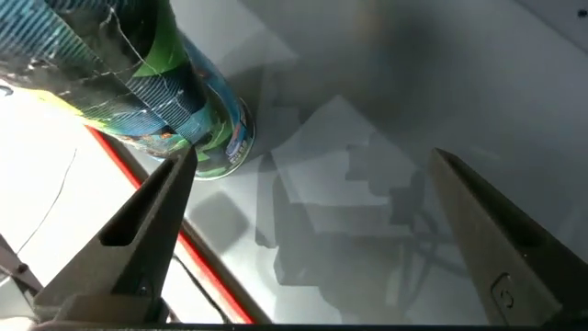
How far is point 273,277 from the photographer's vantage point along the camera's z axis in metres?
0.196

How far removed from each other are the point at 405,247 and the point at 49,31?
0.204m

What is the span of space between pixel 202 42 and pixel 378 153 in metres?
0.160

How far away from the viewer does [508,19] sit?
22.9cm

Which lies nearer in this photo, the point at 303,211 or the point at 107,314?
the point at 107,314

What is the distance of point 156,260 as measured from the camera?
86 millimetres

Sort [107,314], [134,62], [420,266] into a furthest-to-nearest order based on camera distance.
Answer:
1. [420,266]
2. [134,62]
3. [107,314]

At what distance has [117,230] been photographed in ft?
0.267

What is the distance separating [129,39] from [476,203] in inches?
4.47

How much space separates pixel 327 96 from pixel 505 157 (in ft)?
0.443

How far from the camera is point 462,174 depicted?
104 millimetres

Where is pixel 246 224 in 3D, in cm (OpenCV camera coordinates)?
(-3.1, 4.1, 20.4)

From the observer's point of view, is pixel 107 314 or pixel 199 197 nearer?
pixel 107 314

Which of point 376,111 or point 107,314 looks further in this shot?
point 376,111

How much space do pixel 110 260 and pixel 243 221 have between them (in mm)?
135

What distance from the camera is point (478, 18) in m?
0.231

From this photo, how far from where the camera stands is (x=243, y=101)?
0.226 meters

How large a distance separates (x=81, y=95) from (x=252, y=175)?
13.1 cm

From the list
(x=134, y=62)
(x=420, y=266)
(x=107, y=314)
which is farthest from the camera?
(x=420, y=266)

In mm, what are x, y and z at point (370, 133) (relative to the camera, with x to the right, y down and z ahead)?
(57, -23, 216)

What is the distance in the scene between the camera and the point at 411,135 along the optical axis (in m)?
0.216

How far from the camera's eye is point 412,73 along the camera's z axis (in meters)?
0.226

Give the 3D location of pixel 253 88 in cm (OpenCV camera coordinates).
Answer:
(-2.9, -5.8, 22.6)
